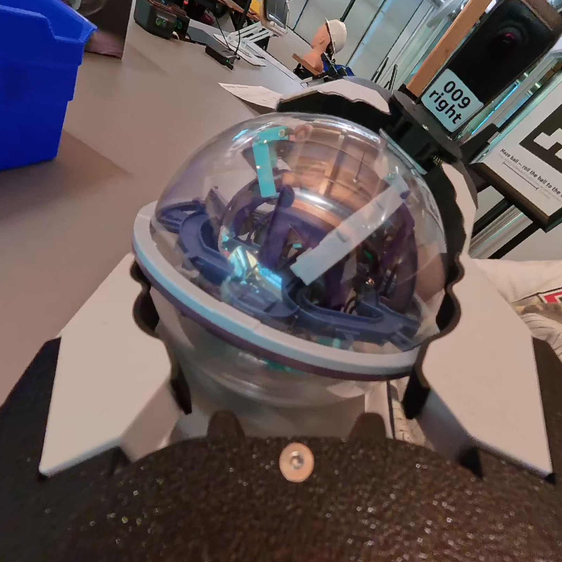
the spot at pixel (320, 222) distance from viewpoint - 4 in
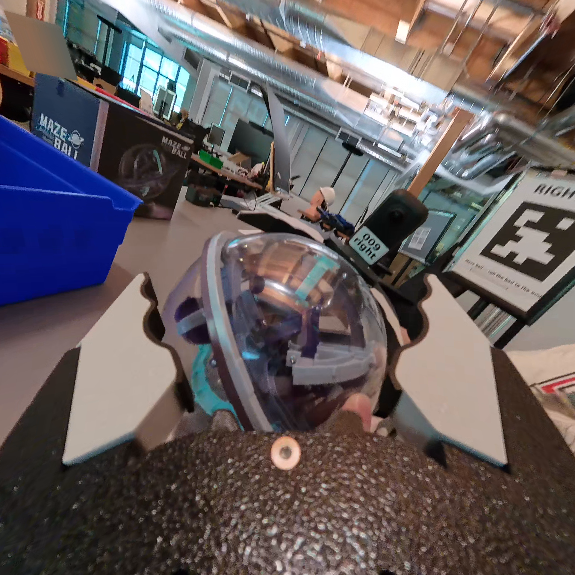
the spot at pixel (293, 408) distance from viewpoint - 4 in
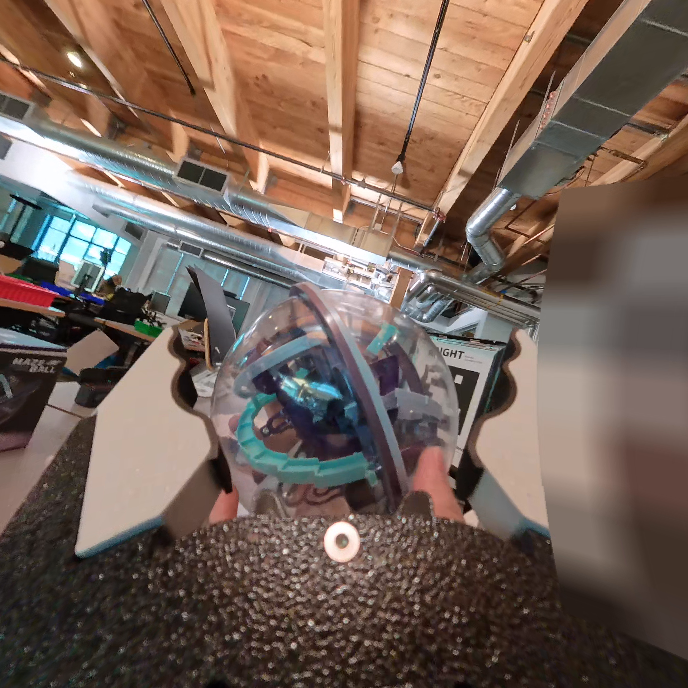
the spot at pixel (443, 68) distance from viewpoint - 87 in
